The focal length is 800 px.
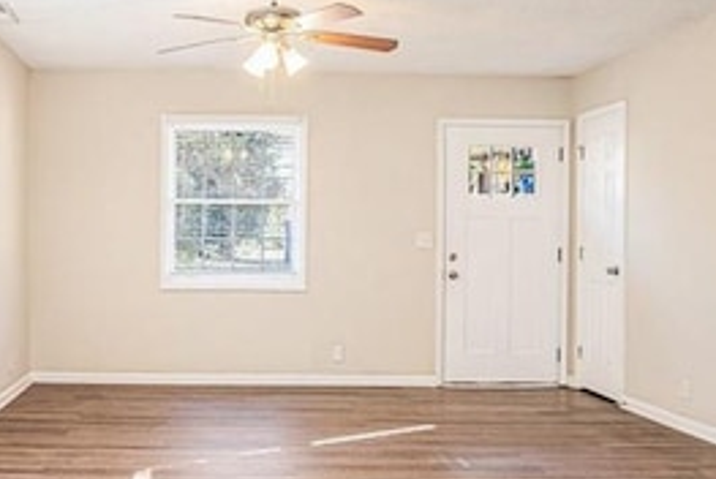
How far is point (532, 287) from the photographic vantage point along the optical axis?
6552mm

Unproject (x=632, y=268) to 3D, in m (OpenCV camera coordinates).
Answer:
(1.77, 0.19, 5.74)

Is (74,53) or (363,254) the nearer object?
(74,53)

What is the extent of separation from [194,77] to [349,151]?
1325mm

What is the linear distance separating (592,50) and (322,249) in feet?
7.58

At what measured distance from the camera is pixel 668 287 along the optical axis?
5341 millimetres

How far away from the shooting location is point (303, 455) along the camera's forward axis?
4153 millimetres

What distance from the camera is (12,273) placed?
5280 mm

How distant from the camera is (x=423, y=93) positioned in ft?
20.9

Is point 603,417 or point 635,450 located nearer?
point 635,450

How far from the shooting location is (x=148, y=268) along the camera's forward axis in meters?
5.94

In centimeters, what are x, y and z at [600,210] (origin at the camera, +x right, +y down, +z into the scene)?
(168, -20, 616)

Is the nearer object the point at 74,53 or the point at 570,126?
the point at 74,53

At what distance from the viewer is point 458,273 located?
643 cm

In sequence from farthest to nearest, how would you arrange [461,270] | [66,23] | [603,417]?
[461,270], [603,417], [66,23]

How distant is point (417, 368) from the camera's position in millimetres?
6387

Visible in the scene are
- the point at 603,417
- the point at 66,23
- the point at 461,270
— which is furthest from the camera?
the point at 461,270

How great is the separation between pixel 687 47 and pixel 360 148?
225 cm

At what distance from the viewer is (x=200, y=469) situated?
3806 mm

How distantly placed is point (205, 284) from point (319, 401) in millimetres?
1271

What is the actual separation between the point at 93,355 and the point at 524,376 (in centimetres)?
335

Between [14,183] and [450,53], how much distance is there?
3.18m

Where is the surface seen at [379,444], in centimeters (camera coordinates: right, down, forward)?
(9, 113, 447)
